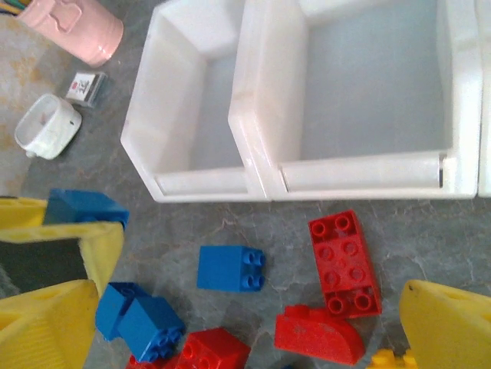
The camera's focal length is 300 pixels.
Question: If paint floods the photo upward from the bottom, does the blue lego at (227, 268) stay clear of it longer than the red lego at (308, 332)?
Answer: yes

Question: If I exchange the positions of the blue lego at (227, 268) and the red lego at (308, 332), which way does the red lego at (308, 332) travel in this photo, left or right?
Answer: left

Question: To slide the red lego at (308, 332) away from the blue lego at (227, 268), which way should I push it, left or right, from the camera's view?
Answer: right

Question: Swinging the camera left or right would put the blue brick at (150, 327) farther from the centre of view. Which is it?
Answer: right

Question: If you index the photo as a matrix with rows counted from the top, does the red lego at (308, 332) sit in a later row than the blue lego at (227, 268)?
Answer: yes

